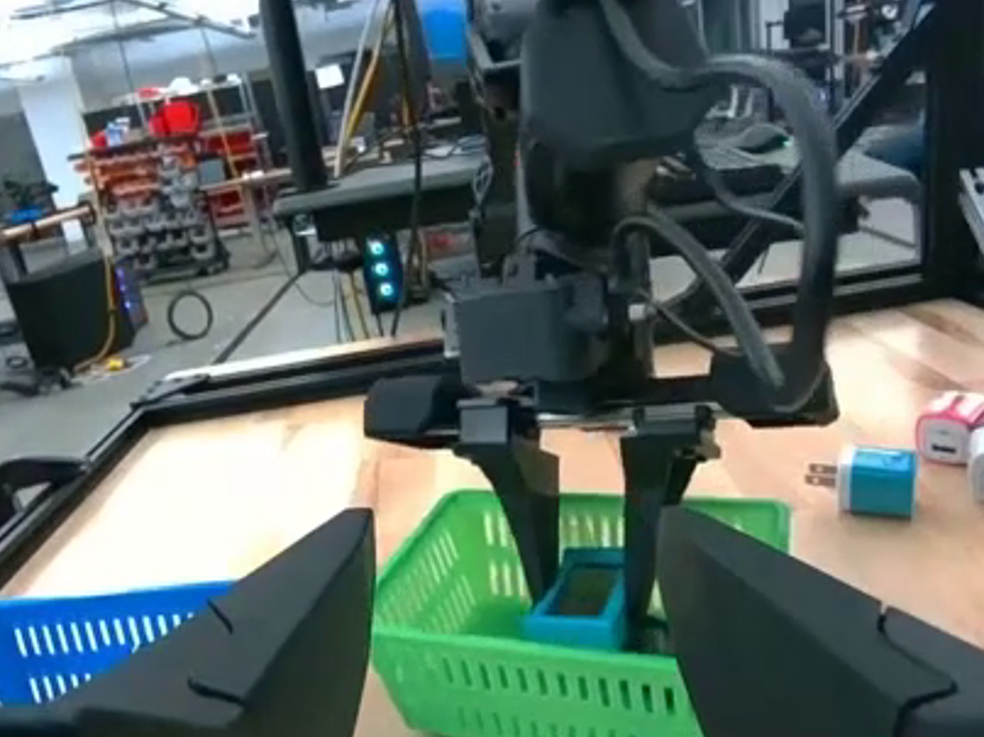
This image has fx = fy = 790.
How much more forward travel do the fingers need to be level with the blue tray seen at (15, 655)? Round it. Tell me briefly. Approximately 0.19 metres.
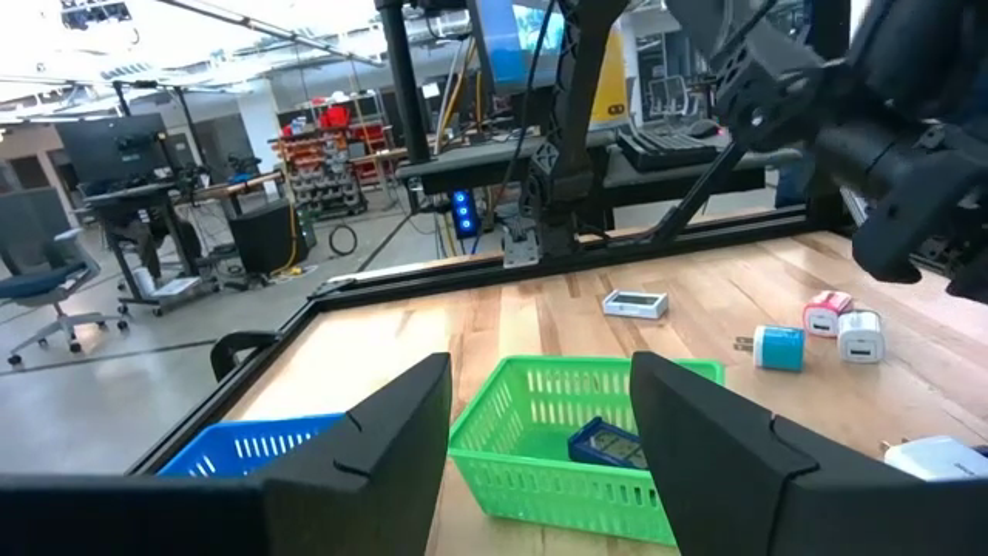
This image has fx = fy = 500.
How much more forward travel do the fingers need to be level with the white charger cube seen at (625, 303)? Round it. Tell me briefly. Approximately 0.40 metres.
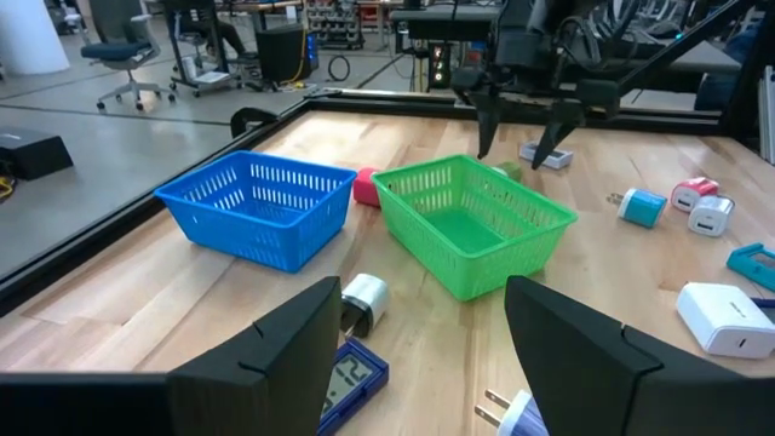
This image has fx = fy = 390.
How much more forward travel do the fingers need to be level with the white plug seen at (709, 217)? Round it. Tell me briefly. Approximately 0.26 metres.
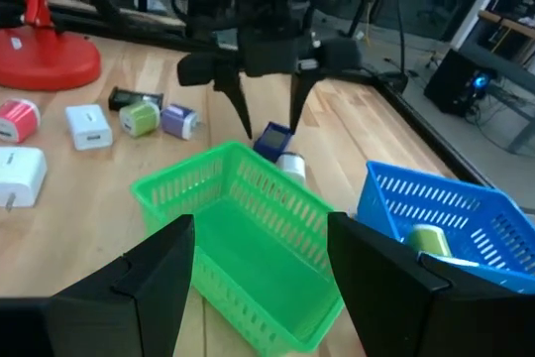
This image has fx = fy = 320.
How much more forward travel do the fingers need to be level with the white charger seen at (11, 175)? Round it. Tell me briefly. Approximately 0.13 metres.
